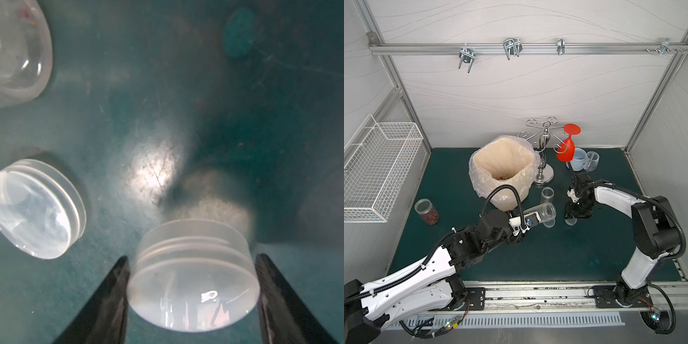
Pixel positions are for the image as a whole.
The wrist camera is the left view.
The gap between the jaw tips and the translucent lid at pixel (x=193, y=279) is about 2 centimeters.
